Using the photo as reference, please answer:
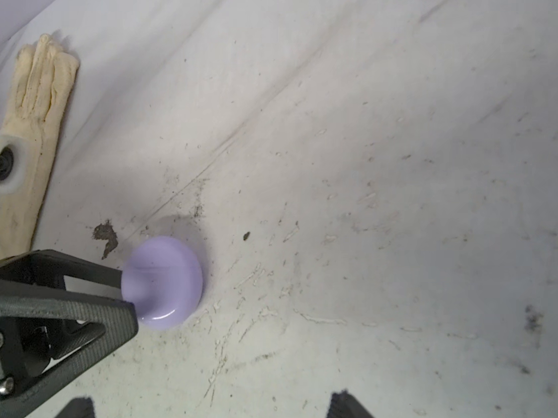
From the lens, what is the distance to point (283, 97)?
0.20 m

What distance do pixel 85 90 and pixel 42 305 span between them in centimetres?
22.6

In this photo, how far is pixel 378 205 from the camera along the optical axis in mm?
162

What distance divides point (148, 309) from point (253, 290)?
0.06m

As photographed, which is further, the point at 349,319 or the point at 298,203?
the point at 298,203

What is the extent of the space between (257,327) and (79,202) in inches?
7.49

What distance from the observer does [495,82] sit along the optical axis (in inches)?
6.11

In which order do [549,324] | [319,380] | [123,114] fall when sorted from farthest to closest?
[123,114] > [319,380] > [549,324]

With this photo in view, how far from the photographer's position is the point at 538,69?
0.495 ft

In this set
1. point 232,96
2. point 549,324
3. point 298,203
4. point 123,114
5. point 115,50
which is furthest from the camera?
point 115,50

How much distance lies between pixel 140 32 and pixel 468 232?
0.871 ft

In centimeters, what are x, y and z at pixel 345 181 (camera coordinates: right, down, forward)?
(2.9, -1.2, 17.0)

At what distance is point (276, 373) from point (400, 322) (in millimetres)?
60

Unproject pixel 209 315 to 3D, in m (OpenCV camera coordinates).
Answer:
(-0.040, 0.056, 0.184)

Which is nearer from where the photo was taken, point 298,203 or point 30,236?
point 298,203

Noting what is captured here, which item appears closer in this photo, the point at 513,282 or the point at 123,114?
the point at 513,282

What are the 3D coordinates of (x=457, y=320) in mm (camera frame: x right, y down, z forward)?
(64, 39, 142)

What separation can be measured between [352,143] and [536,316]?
91mm

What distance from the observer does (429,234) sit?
0.15m

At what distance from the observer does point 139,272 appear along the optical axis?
0.18m

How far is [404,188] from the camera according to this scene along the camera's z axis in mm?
159

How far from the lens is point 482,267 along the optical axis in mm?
143

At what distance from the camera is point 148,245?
7.37 inches
